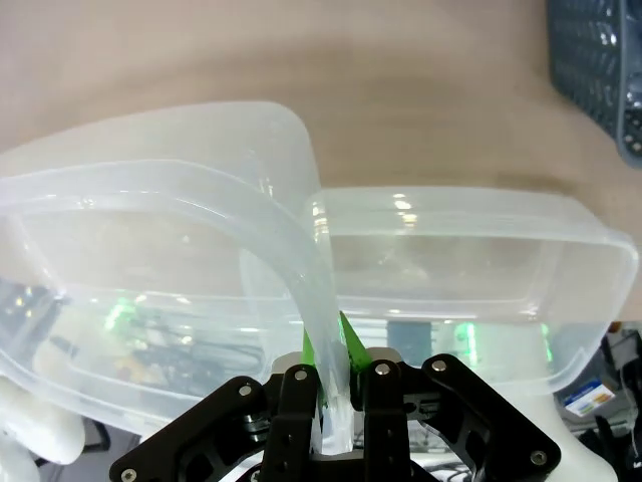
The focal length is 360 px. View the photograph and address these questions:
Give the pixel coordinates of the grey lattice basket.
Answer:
(602, 70)

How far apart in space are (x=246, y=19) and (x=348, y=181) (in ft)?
0.552

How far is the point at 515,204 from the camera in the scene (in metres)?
0.274

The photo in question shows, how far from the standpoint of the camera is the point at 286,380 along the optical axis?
0.346 ft

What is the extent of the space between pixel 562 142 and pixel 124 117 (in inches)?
16.39

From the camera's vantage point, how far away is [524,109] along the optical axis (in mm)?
257

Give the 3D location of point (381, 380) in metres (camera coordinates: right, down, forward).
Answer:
(0.018, 0.040, 0.105)

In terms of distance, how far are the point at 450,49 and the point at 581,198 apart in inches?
7.61

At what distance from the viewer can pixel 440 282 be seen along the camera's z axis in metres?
0.378

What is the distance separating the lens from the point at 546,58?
22.6 cm

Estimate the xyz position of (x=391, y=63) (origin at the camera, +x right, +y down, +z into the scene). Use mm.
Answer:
(55, -144, 257)

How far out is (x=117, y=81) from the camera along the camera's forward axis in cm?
29.1

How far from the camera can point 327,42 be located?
0.254 metres

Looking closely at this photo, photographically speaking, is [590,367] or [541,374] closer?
[541,374]

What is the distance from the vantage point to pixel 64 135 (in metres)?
0.327

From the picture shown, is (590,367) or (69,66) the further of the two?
(590,367)

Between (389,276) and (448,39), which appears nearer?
(448,39)

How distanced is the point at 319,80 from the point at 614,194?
308 millimetres
